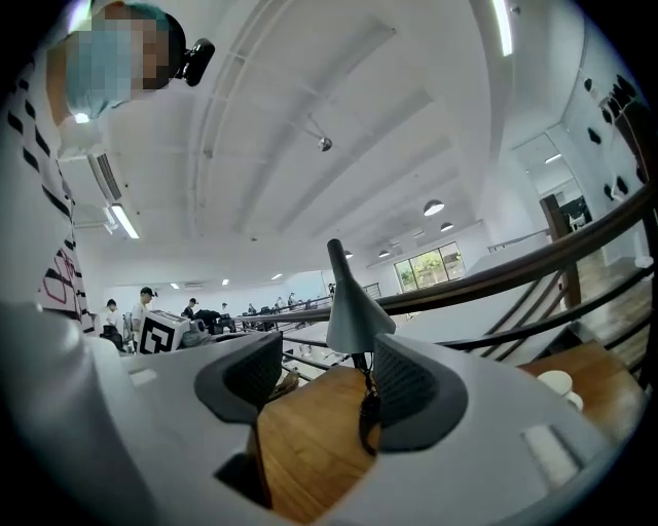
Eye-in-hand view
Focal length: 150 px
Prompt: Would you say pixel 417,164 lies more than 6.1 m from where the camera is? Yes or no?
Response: No

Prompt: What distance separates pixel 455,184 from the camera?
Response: 4.49 m

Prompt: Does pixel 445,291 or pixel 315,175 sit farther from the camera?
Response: Pixel 315,175

